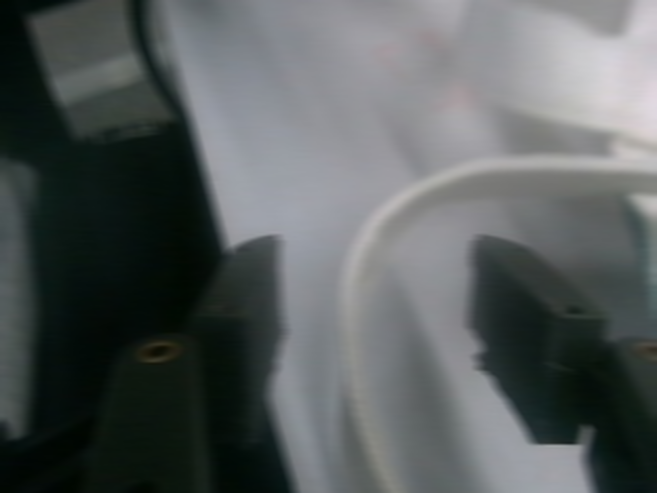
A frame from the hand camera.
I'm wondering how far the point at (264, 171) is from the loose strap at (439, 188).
6.6 cm

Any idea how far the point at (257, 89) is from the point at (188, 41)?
5.0 cm

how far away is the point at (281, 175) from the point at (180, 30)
10.4 cm

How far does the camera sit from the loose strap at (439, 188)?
15.9 cm

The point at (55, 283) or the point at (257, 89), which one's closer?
the point at (257, 89)

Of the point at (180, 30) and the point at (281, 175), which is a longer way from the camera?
the point at (180, 30)

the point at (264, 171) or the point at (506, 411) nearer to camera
the point at (506, 411)

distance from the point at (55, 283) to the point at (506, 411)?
25.0 cm

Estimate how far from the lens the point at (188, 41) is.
21.6 cm

